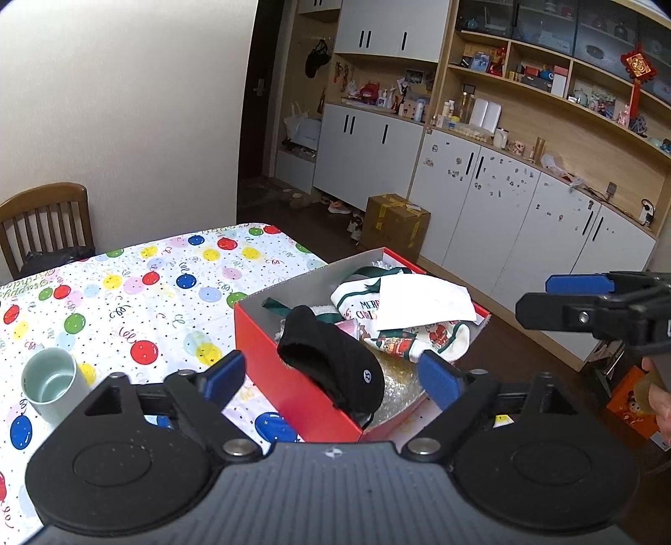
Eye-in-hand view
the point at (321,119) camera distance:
2.71 metres
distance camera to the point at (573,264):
1.42 metres
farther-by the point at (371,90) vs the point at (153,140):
1.35 metres
